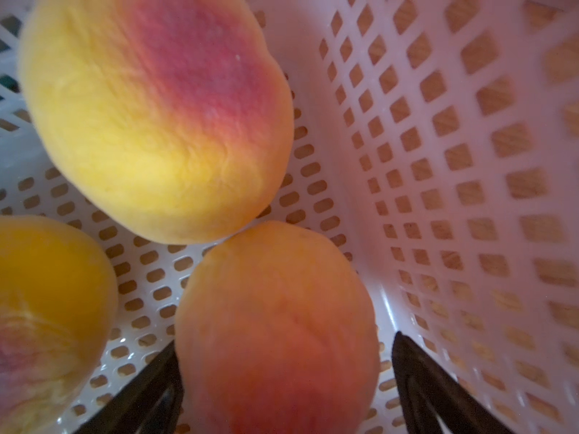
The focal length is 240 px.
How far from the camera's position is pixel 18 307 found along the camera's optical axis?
7.6 centimetres

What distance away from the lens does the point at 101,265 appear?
0.105m

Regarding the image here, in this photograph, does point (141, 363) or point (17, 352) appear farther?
point (141, 363)

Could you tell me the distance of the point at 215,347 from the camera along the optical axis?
6.6cm

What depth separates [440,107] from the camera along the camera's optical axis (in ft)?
0.211

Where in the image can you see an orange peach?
(277, 319)

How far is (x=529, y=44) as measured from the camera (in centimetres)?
4.8

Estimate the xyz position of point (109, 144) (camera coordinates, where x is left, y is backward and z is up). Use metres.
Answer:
(0.042, -0.057, 0.016)

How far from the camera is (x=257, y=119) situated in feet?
0.219

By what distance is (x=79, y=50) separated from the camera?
53mm

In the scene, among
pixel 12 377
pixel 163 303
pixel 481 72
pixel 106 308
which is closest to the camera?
pixel 481 72

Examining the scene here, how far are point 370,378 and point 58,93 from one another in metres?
0.108

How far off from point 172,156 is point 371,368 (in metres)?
0.081

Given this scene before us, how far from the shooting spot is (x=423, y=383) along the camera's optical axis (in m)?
0.075

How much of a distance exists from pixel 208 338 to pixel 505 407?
10.9 cm

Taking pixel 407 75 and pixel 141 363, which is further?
pixel 141 363

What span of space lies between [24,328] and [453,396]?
127 mm

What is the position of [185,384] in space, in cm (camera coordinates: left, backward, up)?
(3.0, -7.2, -4.6)
